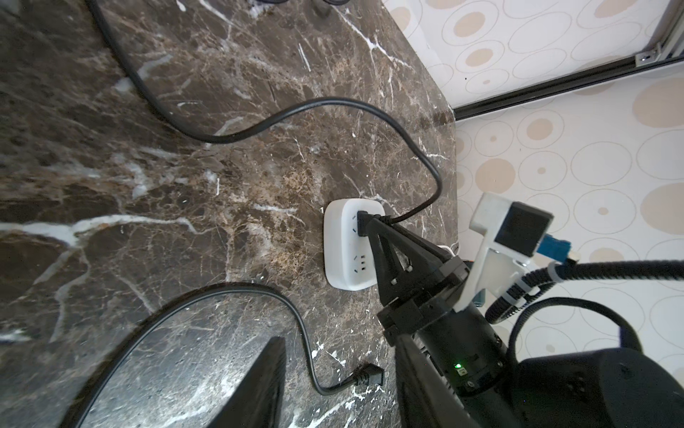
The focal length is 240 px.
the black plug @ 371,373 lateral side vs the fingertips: right
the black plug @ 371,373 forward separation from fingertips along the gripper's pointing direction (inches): 5
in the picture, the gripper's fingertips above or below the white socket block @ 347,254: below
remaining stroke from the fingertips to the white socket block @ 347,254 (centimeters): 15
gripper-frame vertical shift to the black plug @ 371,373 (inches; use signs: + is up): -9
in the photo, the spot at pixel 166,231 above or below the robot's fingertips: above
